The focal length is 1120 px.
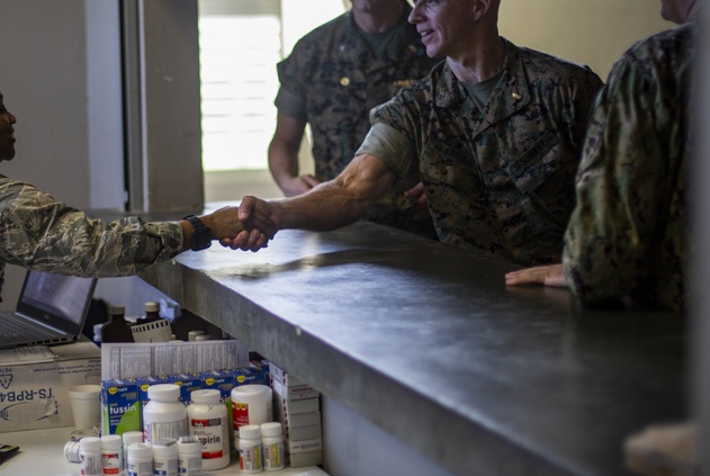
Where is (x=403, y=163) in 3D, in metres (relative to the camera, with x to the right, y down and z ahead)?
(0.13, -0.20, 3.08)

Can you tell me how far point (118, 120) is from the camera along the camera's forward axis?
13.5ft

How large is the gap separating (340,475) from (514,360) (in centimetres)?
72

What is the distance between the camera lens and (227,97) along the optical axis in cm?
673

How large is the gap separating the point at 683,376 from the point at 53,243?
1.48 meters

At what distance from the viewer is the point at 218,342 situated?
8.10 feet

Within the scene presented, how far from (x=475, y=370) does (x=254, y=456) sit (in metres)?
0.78

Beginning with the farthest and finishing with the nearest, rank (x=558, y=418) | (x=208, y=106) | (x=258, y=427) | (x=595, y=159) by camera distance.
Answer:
(x=208, y=106)
(x=258, y=427)
(x=595, y=159)
(x=558, y=418)

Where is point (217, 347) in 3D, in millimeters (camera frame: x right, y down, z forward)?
(-304, 242, 2469)

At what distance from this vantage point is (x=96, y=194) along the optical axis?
175 inches

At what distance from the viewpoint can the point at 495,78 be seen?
9.97ft

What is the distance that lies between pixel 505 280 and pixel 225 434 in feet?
2.10

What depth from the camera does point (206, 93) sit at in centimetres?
668

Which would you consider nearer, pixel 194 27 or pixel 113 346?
pixel 113 346

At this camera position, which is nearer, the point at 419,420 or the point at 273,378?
the point at 419,420

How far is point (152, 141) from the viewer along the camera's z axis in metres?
4.01

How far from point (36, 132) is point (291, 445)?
260cm

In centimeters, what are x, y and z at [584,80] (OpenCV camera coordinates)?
(61, -42, 298)

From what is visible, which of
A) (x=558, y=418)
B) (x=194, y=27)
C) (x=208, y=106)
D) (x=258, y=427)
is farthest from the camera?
(x=208, y=106)

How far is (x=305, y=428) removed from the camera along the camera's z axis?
226 centimetres

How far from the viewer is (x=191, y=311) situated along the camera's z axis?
2624 mm

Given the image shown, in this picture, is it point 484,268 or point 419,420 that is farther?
point 484,268

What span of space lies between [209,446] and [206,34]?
4.76m
